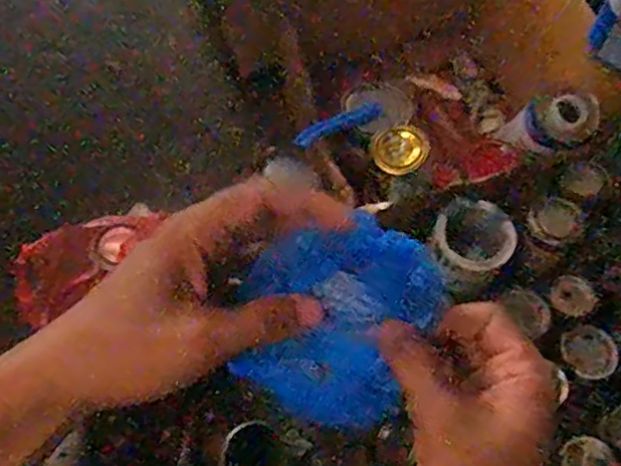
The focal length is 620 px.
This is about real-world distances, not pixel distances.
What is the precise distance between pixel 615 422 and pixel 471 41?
0.552m

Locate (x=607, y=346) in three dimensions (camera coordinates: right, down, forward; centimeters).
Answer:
(35.8, 13.7, 74.5)

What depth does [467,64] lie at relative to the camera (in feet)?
3.019

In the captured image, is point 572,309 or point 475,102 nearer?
point 572,309

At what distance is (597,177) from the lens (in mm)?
755

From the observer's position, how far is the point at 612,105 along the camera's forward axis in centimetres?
73.5

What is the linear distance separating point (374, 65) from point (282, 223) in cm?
72.7

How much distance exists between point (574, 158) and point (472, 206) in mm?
132

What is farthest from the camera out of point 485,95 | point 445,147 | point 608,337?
point 485,95

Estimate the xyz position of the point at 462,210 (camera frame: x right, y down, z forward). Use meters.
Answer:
(0.192, -0.028, 0.779)

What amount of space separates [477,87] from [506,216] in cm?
24.6

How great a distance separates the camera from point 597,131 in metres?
0.743

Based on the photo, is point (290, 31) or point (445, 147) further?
point (290, 31)

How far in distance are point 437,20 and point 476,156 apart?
269mm

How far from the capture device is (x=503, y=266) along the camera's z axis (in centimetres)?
75.2

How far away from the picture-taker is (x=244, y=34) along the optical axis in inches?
38.17

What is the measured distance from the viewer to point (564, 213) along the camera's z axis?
758 millimetres

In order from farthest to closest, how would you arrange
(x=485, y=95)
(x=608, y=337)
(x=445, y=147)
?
1. (x=485, y=95)
2. (x=445, y=147)
3. (x=608, y=337)

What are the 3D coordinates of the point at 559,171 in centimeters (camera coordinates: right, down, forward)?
(30.3, -7.5, 75.2)

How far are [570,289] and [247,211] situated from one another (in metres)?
0.596

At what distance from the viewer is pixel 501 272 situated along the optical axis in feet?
2.462

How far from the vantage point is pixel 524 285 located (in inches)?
29.54

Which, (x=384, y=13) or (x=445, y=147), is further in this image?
(x=384, y=13)
